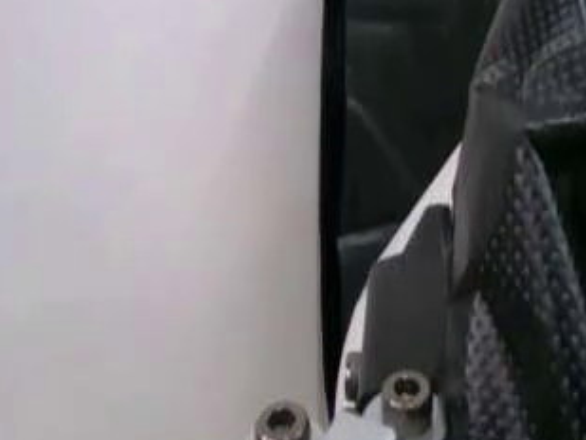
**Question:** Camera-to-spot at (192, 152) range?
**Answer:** approx. 39.4 centimeters

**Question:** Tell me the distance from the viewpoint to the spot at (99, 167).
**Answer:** approx. 38.0 centimeters

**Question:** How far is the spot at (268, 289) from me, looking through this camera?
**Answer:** approx. 42.1 centimeters

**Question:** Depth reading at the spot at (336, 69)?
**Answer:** approx. 36.9 centimeters

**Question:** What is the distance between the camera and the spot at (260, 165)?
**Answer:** approx. 40.7 centimeters

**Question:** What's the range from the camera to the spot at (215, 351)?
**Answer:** approx. 41.7 centimeters

